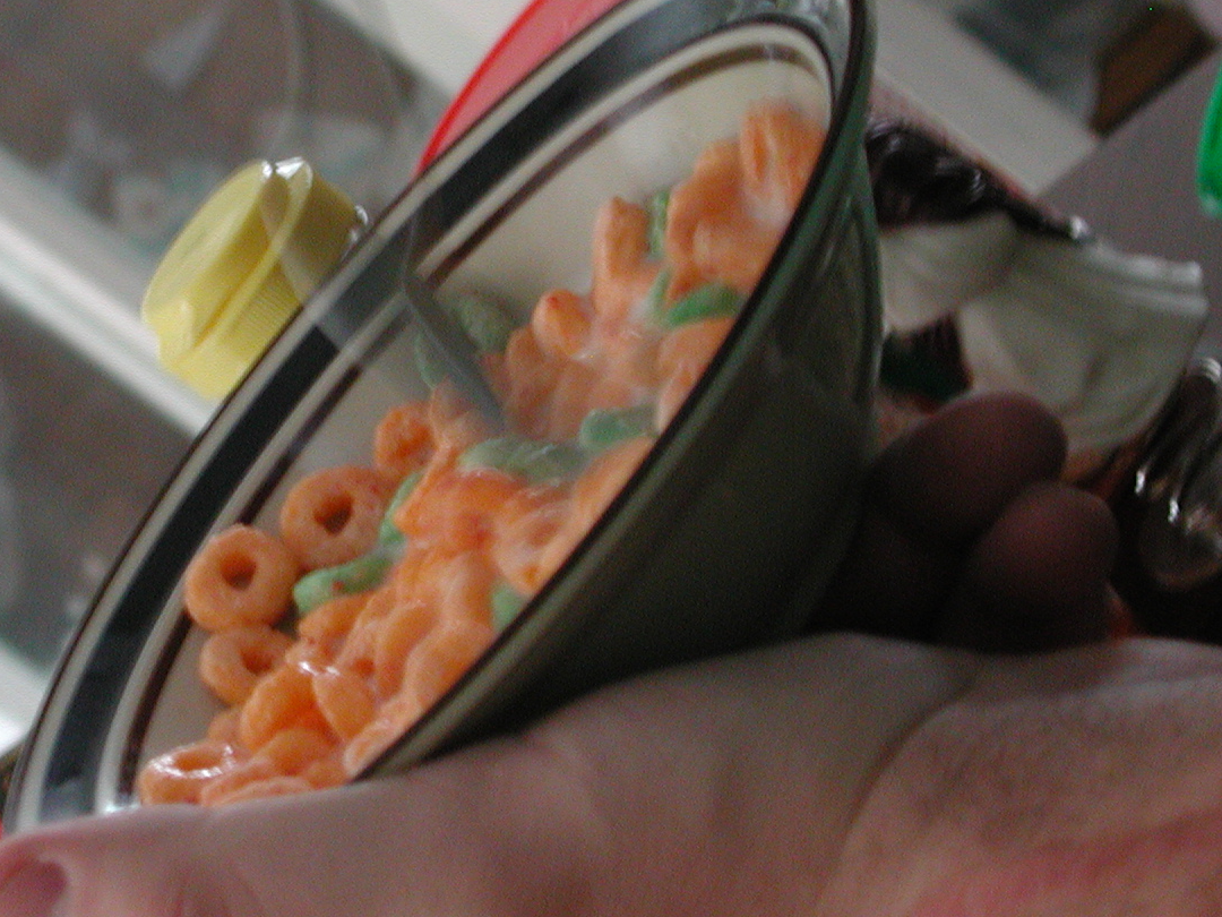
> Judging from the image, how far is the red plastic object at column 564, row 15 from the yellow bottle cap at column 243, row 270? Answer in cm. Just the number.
10.2
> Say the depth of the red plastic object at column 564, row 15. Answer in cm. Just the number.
51.0
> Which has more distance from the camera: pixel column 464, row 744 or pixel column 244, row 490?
pixel column 244, row 490
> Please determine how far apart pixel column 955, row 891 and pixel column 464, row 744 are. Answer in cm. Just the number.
6.8
